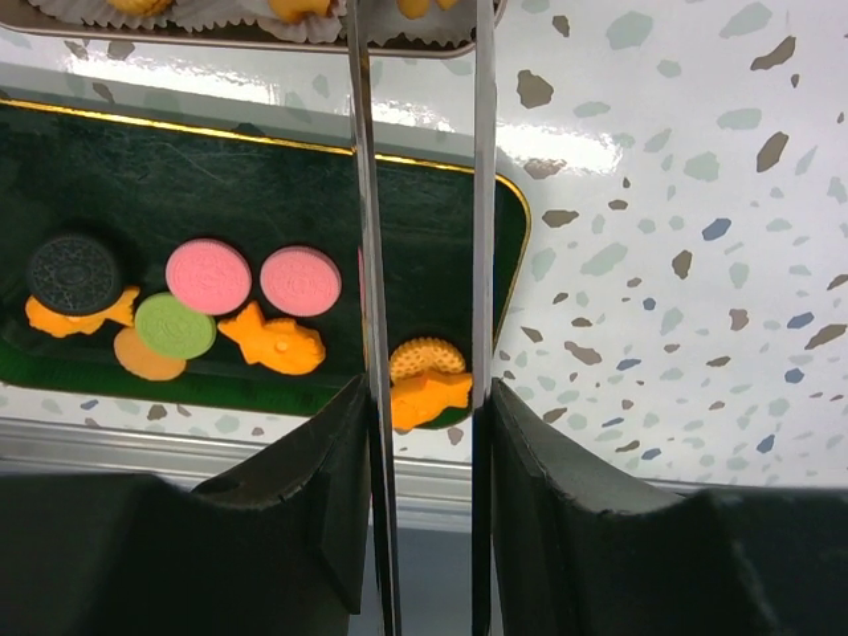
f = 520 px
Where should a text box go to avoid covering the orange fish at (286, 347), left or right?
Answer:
Right
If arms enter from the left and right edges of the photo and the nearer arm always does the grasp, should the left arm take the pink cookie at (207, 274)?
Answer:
Yes
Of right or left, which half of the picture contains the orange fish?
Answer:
Left
